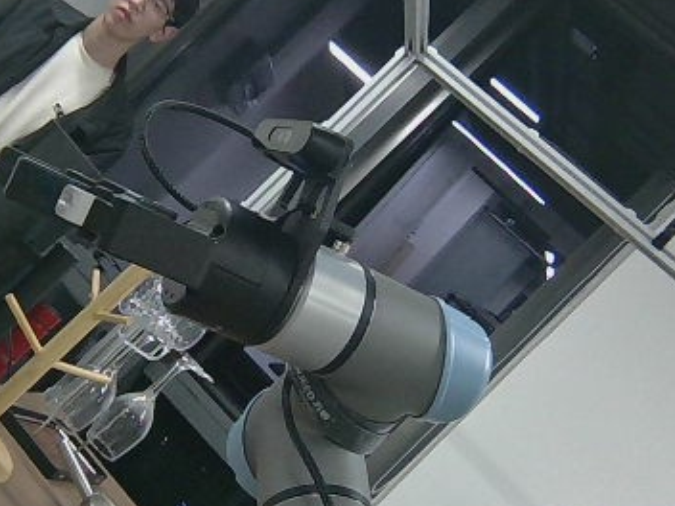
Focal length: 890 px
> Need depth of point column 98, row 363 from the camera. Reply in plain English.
The depth is 125.4 cm.
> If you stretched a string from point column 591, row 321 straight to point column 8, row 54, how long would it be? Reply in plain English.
It comes to 176.7 cm.
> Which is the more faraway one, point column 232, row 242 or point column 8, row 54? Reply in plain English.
That would be point column 8, row 54.
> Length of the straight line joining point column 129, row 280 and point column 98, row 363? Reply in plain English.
25.0 cm or so.
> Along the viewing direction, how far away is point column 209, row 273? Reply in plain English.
I'd estimate 47.3 cm.
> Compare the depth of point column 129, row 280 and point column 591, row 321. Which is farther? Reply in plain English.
Point column 591, row 321 is the farther one.
